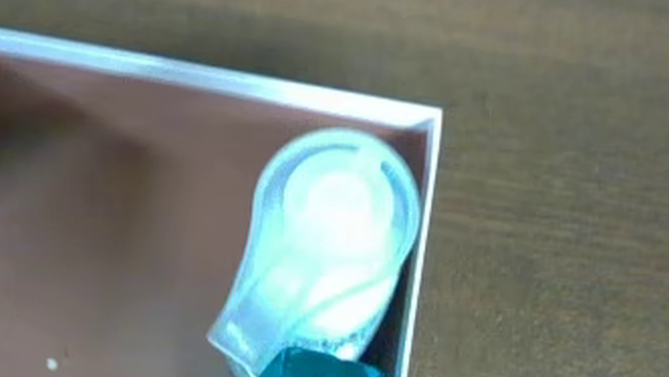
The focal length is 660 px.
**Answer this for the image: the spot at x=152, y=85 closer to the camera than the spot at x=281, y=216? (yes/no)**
no

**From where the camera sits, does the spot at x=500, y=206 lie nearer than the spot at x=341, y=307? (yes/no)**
no

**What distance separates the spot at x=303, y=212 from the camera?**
139 mm

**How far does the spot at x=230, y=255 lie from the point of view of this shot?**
302 mm

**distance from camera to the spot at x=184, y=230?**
304 mm

